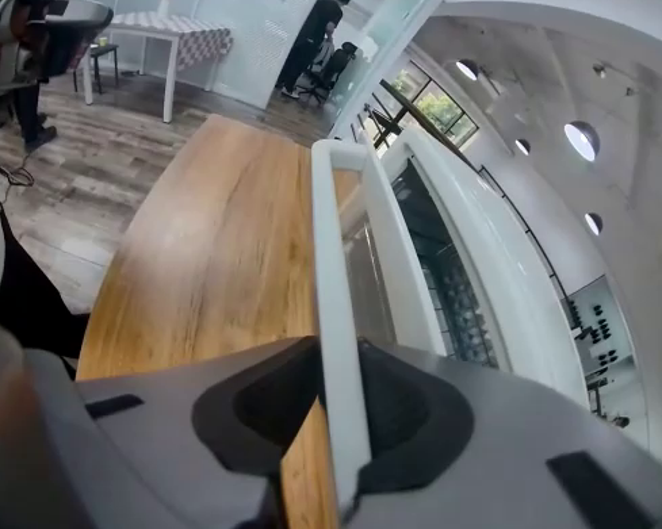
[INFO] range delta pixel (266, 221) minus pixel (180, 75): -1.08 m.
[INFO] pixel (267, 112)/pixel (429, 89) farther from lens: Pixel (429, 89).
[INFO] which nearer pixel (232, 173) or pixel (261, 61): Pixel (232, 173).
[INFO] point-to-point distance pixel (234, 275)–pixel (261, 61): 2.59 m.
